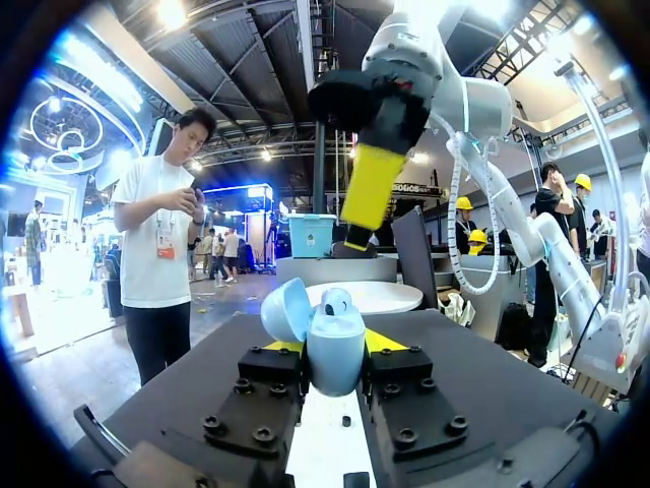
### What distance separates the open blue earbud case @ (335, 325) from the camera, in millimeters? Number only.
98

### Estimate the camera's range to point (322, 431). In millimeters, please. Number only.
180

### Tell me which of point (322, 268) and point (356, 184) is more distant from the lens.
point (322, 268)

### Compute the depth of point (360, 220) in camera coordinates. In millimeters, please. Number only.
140

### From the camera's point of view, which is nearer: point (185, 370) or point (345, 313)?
point (345, 313)

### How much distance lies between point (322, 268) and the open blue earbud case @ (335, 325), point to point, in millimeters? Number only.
1358

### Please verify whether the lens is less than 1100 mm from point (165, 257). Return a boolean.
true

